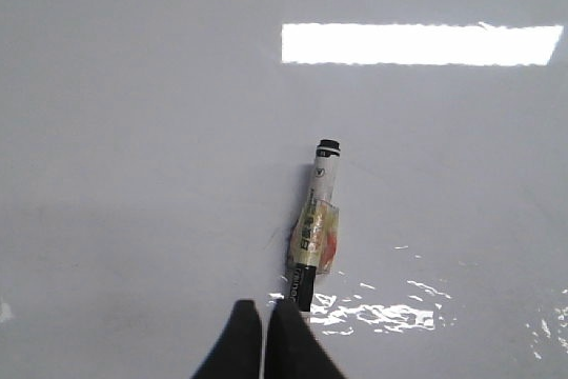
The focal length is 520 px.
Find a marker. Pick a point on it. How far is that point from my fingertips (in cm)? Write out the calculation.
Where the fingertips would meet: at (263, 336), depth ≈ 11.6 cm
Marker: at (308, 242), depth ≈ 31.7 cm
Ahead = object depth − fingertip depth = 31.7 − 11.6 = 20.1 cm
Right of the fingertips ≈ 2.7 cm
Down from the fingertips ≈ 0.0 cm
Total distance = √(ahead² + right² + down²) = √(20.1² + 2.7² + 0.0²) = 20.3 cm
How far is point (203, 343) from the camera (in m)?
0.328
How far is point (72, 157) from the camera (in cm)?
34.1
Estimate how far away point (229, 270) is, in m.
0.336
